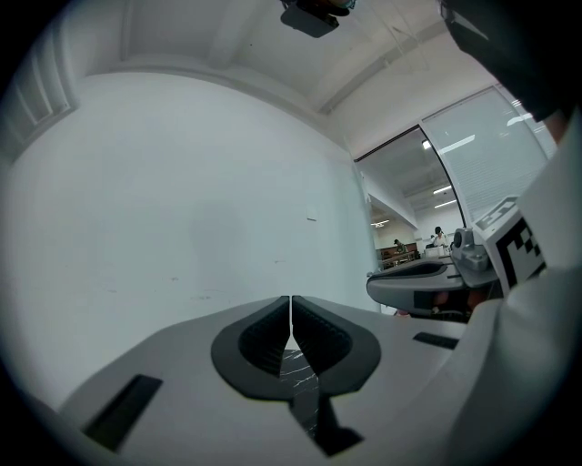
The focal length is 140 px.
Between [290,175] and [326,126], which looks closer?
[290,175]

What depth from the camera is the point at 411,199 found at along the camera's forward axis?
5147 millimetres

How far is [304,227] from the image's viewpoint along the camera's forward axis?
88.9 cm

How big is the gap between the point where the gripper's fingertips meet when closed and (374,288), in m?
0.10

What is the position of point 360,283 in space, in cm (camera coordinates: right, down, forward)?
(65.0, 48.3, 115.6)

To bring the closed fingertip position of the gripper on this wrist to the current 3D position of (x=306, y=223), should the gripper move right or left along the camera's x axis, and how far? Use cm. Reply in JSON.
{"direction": "right", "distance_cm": 10.0}

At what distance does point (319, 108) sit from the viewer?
1.76 metres

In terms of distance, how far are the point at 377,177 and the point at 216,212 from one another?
358.8 centimetres

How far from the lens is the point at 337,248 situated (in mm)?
1048

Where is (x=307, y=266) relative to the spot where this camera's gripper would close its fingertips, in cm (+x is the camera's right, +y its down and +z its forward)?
(9.8, 16.2, 72.9)

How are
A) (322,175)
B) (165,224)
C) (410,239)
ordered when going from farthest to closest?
(410,239) > (322,175) > (165,224)

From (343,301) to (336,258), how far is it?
35.2cm

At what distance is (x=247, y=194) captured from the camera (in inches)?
27.93

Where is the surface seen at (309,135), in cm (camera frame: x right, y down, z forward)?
(18.7, -96.0, 119.2)

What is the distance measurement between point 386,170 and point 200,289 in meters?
5.04

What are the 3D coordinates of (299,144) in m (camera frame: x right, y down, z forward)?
(0.076, -0.752, 1.060)

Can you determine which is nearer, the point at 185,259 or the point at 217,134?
the point at 185,259

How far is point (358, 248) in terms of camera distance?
124.0cm

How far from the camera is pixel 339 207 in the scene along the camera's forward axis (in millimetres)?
1181

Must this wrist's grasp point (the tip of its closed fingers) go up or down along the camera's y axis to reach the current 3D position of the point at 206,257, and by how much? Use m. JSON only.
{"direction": "down", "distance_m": 0.057}

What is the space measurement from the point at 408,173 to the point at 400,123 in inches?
148.70

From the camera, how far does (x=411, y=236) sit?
5683 mm

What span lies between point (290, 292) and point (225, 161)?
0.81 m

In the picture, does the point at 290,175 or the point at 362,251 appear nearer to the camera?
the point at 290,175

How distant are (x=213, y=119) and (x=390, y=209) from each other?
12.873 feet

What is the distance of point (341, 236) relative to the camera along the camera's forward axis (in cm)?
110.6

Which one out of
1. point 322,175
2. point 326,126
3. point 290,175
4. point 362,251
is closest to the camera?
point 290,175
